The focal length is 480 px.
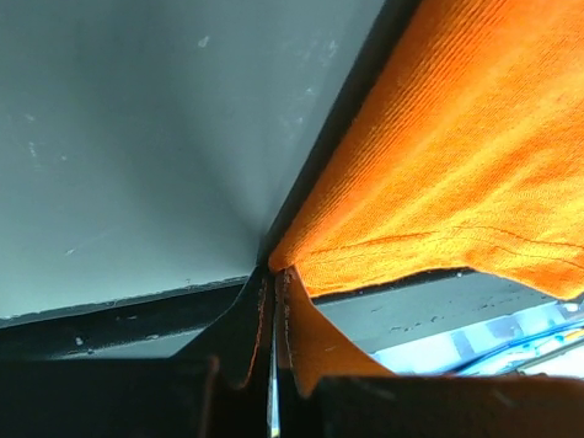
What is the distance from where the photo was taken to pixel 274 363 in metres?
0.085

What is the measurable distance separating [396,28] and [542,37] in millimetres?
29

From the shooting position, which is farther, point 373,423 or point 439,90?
point 439,90

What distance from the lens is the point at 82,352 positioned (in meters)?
0.162

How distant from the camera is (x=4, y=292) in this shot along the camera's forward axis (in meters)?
0.111

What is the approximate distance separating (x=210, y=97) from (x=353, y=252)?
82 millimetres

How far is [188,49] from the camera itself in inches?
2.56

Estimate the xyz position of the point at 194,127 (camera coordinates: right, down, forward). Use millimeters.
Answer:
(-16, -15, 80)

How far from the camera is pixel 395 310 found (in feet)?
0.828

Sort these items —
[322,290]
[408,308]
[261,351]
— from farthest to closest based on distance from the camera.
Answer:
[408,308]
[322,290]
[261,351]

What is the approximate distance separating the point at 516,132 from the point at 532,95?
13mm

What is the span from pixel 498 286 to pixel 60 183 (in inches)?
10.14

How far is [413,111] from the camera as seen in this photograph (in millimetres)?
89

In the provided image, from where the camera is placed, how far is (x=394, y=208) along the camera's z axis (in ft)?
0.413

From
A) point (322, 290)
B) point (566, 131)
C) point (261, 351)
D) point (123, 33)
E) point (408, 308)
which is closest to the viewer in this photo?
point (123, 33)

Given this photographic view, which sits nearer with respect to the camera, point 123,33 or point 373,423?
point 373,423

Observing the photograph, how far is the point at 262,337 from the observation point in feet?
0.291

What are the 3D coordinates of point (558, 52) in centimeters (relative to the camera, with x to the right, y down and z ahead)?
(4.9, -3.1, 8.9)

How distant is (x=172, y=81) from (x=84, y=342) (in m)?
0.123

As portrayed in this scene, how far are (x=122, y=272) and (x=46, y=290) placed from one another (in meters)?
0.019

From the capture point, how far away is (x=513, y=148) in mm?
119

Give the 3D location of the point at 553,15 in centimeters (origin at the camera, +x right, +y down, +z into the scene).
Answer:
(4.3, -3.3, 8.0)

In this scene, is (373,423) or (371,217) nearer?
(373,423)
